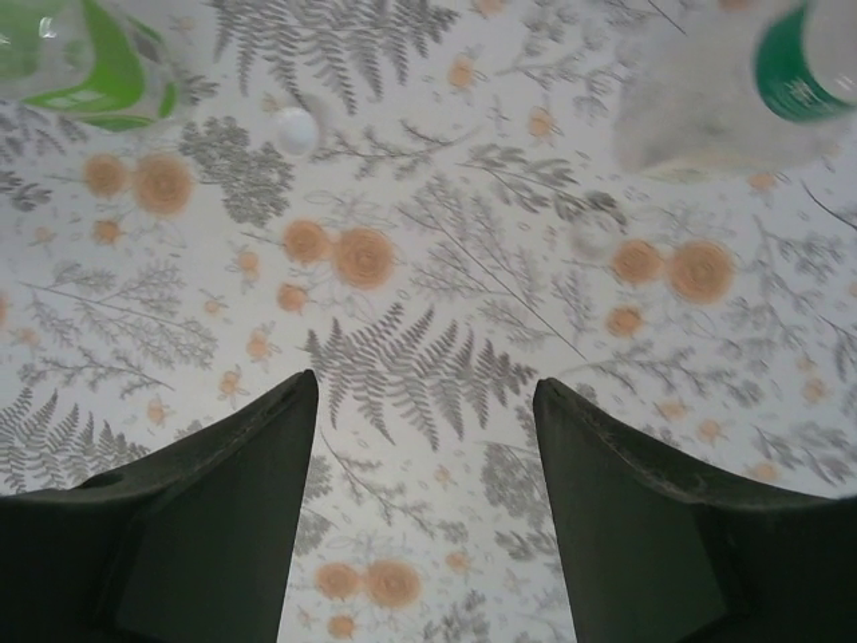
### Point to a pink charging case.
No pink charging case visible.

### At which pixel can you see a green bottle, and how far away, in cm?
x=94, y=62, 25.5 centimetres

